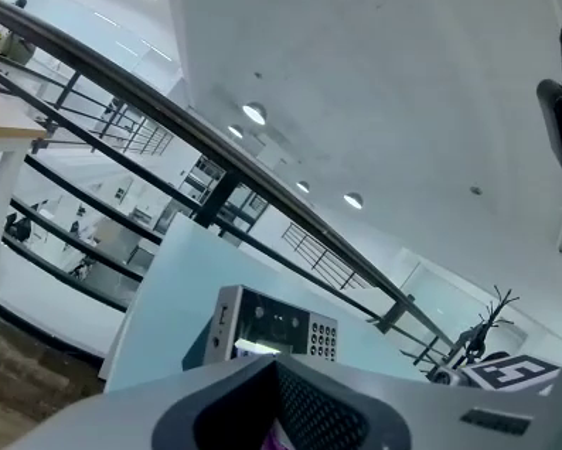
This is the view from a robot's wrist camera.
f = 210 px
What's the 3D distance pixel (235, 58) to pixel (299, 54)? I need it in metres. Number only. 1.38
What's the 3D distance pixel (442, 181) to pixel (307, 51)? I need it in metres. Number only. 3.10
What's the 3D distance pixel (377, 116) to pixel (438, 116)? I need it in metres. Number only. 1.01
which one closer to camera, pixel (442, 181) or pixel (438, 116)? pixel (438, 116)
